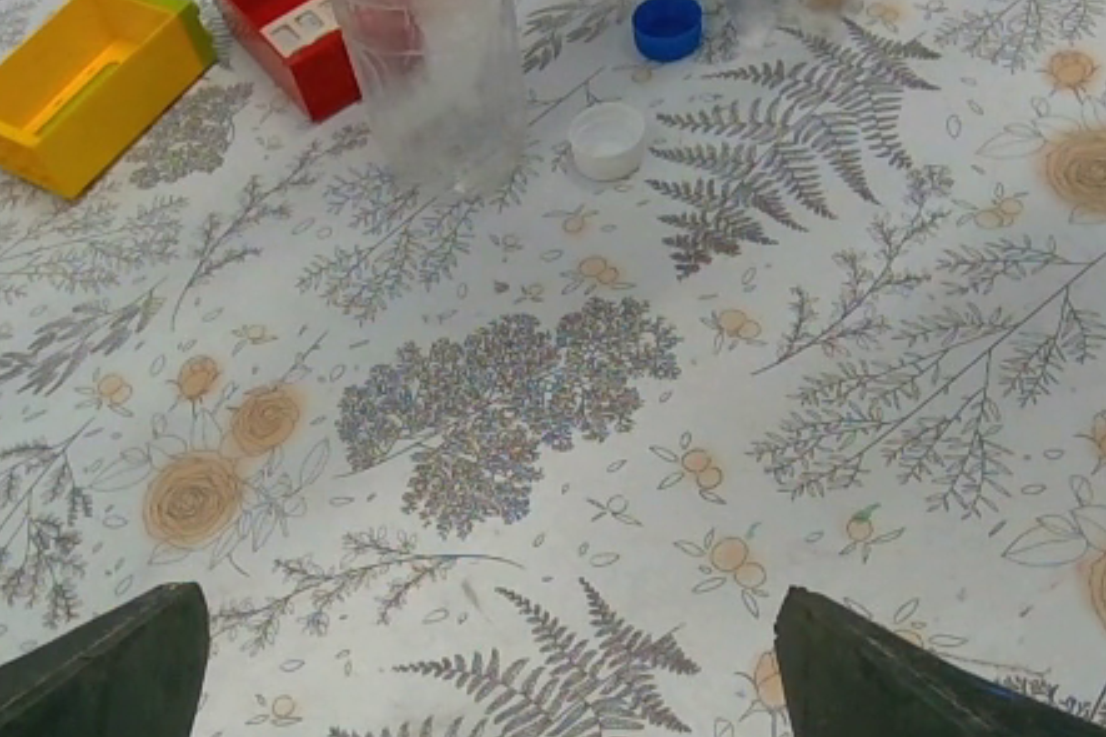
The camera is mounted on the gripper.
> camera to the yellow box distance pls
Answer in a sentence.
I'd estimate 17.5 in.
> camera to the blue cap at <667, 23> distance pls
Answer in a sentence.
I'd estimate 17.0 in.
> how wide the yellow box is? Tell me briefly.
The yellow box: about 4.2 in.
